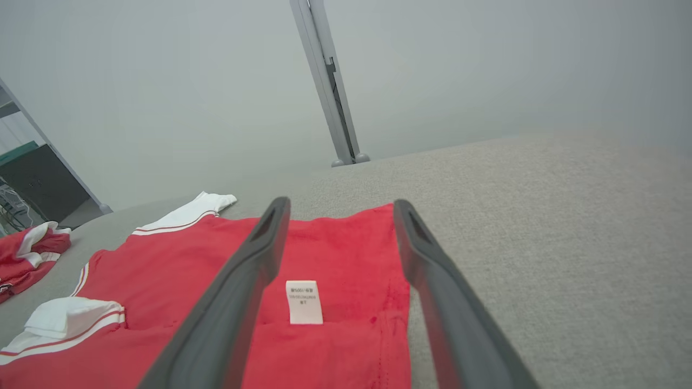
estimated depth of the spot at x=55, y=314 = 25.5 centimetres
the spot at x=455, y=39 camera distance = 55.6 centimetres
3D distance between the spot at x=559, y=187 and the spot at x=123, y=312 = 45.7 centimetres
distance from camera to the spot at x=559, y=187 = 26.2 centimetres
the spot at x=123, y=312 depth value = 25.1 centimetres
